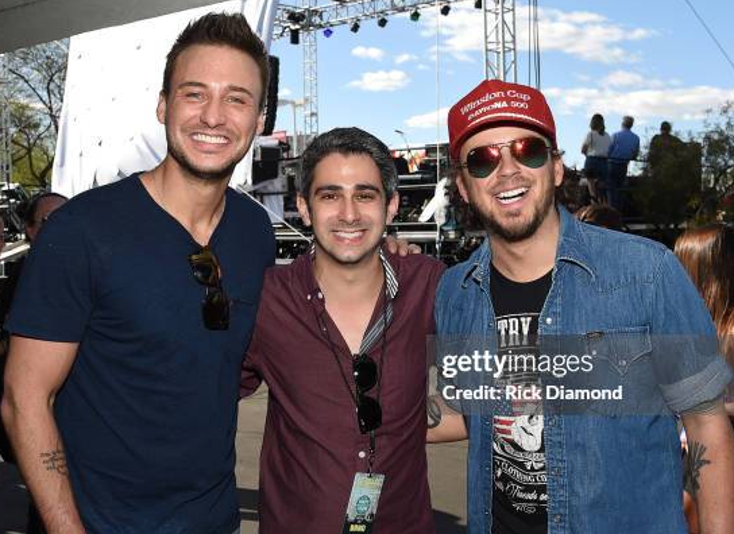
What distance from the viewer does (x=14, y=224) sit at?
1997cm

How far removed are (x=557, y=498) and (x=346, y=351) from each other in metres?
0.74

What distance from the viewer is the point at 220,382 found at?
7.05 ft

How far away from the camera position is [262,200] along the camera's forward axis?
16757mm

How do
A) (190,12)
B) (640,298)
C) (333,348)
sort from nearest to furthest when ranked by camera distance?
(640,298) < (333,348) < (190,12)

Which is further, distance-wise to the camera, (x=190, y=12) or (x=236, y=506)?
(x=190, y=12)

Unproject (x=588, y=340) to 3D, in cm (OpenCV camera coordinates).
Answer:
(58, 19, 204)

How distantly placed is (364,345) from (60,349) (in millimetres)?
888

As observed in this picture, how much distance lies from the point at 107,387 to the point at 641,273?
1.41 m

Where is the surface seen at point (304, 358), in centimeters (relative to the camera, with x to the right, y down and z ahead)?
(-19, 28, 235)

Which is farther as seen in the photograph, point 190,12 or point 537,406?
point 190,12

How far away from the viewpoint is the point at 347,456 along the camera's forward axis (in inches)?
89.3

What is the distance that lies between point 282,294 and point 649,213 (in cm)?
1568

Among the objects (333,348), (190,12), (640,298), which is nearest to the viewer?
(640,298)

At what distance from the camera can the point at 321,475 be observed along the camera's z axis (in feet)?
7.40

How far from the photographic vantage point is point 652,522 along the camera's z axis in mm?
1936

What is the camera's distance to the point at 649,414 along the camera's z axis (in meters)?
1.98

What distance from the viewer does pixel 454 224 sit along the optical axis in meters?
14.5

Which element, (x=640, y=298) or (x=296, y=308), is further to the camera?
(x=296, y=308)

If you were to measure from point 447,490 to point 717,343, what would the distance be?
154 inches

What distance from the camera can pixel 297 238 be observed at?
54.8 feet

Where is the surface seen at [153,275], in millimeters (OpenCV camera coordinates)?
(-561, 23, 2030)

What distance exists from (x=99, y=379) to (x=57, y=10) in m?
3.34
